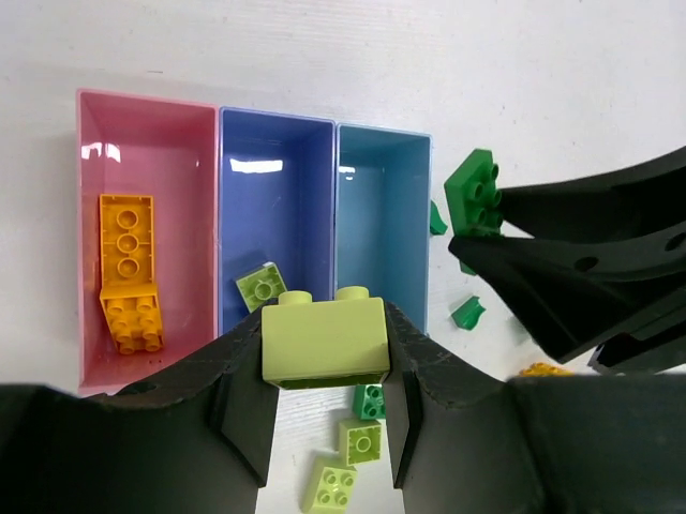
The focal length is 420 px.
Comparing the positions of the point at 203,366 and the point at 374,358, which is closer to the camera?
the point at 203,366

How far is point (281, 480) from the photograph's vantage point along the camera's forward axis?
34.7 cm

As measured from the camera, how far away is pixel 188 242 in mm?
309

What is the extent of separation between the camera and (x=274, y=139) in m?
0.32

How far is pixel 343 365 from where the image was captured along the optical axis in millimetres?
111

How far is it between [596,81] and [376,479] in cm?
47.9

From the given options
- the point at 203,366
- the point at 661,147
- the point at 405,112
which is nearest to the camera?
the point at 203,366

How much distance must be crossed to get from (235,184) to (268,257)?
0.06 meters

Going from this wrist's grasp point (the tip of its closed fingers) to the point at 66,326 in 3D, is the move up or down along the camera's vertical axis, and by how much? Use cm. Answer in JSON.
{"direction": "down", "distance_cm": 2.7}

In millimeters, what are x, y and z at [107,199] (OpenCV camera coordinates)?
(-155, -41, 270)

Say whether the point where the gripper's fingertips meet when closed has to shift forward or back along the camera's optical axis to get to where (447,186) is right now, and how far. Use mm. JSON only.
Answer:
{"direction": "forward", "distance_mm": 52}

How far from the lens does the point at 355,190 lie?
1.169 ft

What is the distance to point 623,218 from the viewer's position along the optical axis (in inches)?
7.39

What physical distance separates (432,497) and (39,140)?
0.32 metres

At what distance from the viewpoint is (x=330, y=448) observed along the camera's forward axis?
363 mm

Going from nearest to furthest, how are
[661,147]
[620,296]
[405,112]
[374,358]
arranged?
[374,358] → [620,296] → [405,112] → [661,147]

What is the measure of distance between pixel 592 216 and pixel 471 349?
0.792 ft

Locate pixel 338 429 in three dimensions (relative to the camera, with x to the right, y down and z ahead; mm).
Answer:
(-7, 145, 364)

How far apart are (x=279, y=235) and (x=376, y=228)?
0.282 feet

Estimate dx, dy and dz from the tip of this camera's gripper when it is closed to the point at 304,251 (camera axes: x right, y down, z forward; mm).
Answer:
(-26, -25, 179)

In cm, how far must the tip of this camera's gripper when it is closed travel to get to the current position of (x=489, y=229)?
11.0

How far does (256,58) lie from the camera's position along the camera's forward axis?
0.33 meters

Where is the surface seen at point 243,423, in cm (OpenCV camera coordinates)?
(-2.3, 3.6, 9.4)

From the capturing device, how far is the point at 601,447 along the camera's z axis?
0.03 meters

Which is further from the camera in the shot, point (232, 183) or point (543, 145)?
point (543, 145)

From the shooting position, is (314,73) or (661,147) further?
(661,147)

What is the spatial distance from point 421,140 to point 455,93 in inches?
4.76
